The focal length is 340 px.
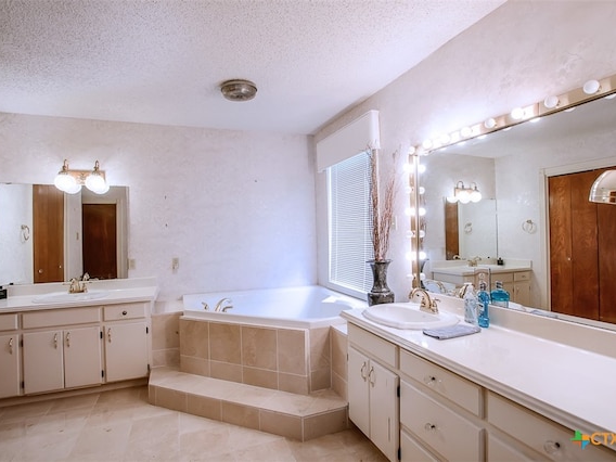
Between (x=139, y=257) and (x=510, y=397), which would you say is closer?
(x=510, y=397)

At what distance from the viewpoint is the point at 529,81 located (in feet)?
5.20

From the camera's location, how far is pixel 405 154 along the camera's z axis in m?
2.47

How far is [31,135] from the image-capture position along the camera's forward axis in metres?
3.24

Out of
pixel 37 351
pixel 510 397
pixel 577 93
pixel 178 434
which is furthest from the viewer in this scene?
pixel 37 351

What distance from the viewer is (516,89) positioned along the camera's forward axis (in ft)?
5.41

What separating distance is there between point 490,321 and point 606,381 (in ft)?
2.19

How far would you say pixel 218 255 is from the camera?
3.78 metres

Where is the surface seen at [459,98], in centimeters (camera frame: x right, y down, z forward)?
(91, -80, 199)

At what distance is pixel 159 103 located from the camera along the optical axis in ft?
9.90

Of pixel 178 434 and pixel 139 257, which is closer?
pixel 178 434

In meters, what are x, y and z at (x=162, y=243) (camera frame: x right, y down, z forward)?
(-1.54, 0.13, 3.60)

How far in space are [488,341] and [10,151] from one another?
13.6ft

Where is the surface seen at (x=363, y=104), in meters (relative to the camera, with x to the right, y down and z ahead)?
(0.50, -1.13, 3.00)

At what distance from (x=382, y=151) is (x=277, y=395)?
2.05m

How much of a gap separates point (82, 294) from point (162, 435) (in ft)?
5.29

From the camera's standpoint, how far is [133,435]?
2.28 m

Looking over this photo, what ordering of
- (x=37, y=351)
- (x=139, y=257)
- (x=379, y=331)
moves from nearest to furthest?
(x=379, y=331) → (x=37, y=351) → (x=139, y=257)

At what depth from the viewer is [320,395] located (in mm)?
2405

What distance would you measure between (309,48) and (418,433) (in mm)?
2211

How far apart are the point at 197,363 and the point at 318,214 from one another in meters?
2.09

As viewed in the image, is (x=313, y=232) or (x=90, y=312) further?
(x=313, y=232)

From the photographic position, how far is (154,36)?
1.99 m
